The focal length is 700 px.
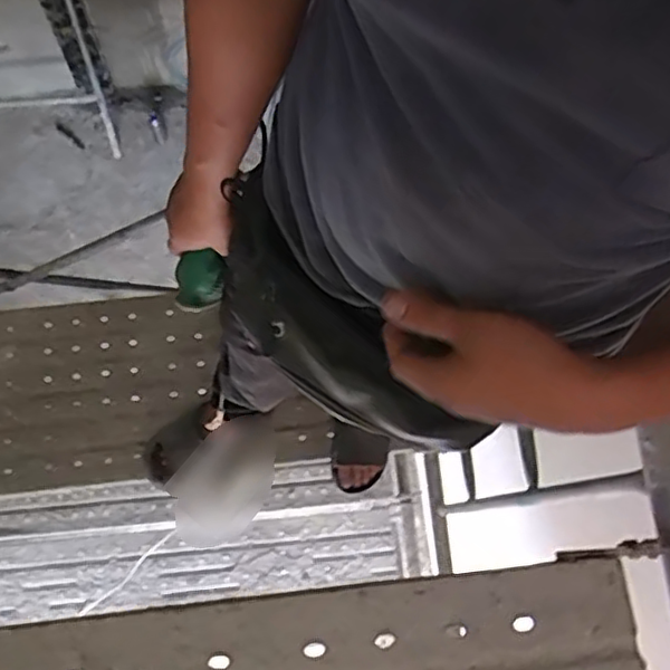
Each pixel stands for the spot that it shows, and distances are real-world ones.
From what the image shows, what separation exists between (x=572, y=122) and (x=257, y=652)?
484 mm

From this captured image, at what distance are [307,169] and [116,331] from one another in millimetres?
1085

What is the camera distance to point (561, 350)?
1.324 ft

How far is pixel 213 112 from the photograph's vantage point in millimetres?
584

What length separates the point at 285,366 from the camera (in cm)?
61.0

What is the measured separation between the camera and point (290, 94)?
498 mm

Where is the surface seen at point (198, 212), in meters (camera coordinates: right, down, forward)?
(-0.138, -0.123, 0.708)

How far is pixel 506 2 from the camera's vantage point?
0.279 meters

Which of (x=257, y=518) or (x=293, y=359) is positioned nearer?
(x=293, y=359)

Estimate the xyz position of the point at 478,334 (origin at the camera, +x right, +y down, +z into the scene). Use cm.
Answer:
(8.6, 0.0, 42.0)

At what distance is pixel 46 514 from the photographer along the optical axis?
212.2 centimetres

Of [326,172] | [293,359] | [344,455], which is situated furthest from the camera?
[344,455]

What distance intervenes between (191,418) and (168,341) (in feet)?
0.582

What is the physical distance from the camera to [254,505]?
7.117ft

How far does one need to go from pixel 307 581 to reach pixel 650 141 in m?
2.044

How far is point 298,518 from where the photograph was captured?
221.7 cm

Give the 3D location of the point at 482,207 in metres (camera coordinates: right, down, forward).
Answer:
(0.081, -0.070, 0.386)

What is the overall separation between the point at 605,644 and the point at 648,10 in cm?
52.3

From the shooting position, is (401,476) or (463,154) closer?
(463,154)

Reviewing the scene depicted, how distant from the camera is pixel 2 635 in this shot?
59.2cm

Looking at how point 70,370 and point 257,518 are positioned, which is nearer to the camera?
point 70,370

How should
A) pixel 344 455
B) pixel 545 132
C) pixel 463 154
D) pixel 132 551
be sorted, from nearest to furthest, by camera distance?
pixel 545 132, pixel 463 154, pixel 344 455, pixel 132 551

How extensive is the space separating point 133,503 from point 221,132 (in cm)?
176.5
